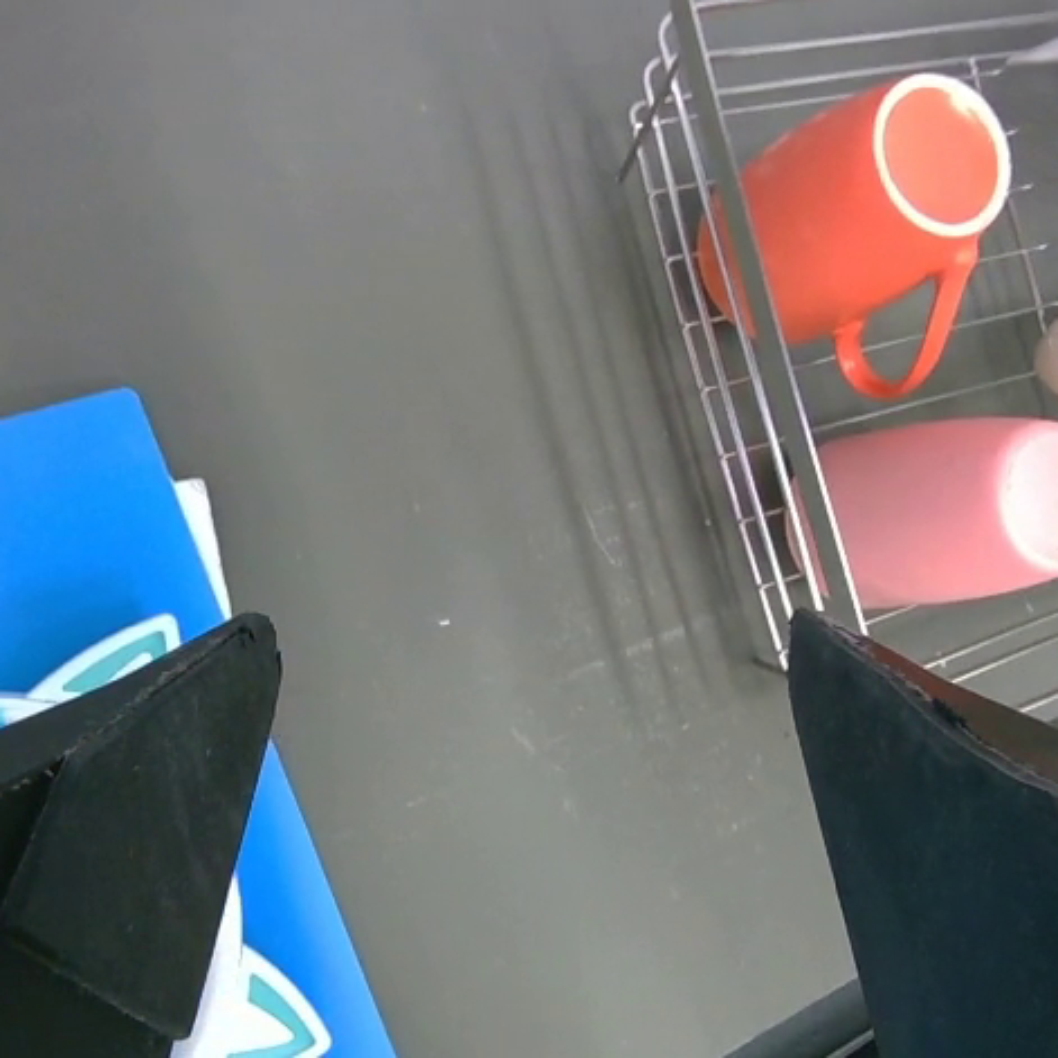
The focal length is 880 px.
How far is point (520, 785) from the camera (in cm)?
37.2
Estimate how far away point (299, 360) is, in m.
0.361
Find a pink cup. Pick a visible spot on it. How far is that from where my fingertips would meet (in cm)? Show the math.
Where the fingertips would meet: pixel (529, 633), depth ≈ 14.9 cm
Pink cup: pixel (964, 508), depth ≈ 29.9 cm
Forward = object depth - fingertip depth = 29.9 - 14.9 = 15.0 cm
Right of the fingertips ≈ 15.0 cm
Down from the fingertips ≈ -2.3 cm
Distance = √(forward² + right² + down²) = √(15.0² + 15.0² + (-2.3)²) = 21.3 cm
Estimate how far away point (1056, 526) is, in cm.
29.4
